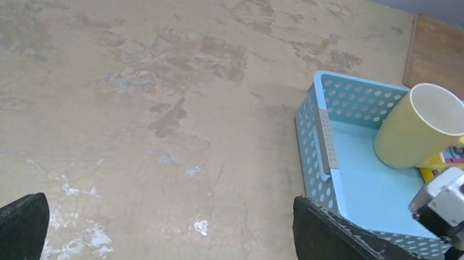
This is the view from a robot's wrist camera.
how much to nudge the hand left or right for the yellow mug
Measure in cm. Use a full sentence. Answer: The horizontal offset in the image from the tool tip to the yellow mug is 28.6 cm to the right.
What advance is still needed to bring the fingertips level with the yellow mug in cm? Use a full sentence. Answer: Along the gripper's pointing direction, the yellow mug lies ahead of the fingertips by 25.1 cm.
